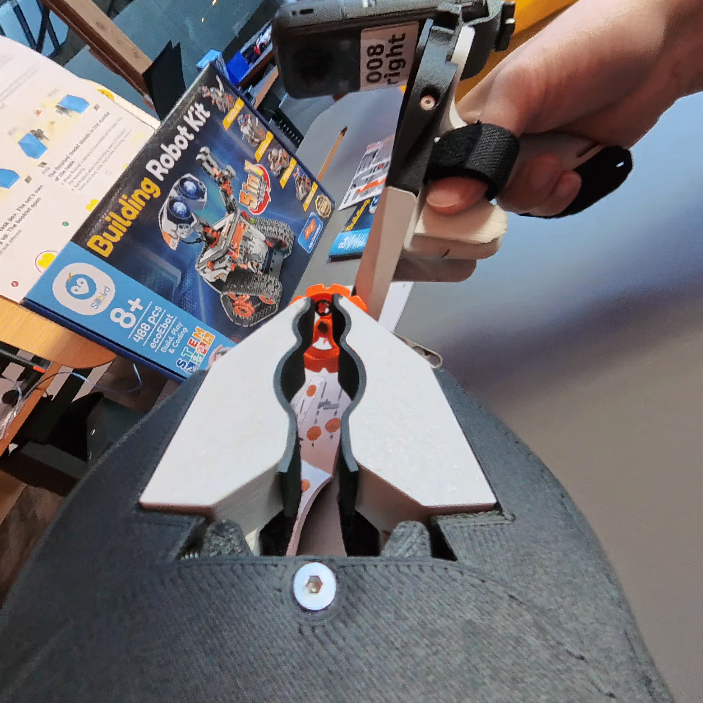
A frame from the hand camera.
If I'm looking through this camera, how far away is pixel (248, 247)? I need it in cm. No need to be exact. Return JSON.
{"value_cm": 41}
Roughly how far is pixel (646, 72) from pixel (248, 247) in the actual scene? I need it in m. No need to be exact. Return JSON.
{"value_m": 0.36}
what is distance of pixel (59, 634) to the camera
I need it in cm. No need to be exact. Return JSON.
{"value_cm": 5}
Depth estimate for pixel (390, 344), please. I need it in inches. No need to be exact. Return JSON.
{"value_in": 4}
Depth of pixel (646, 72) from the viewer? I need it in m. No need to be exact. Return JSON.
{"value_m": 0.15}
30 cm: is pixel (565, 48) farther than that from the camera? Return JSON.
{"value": false}
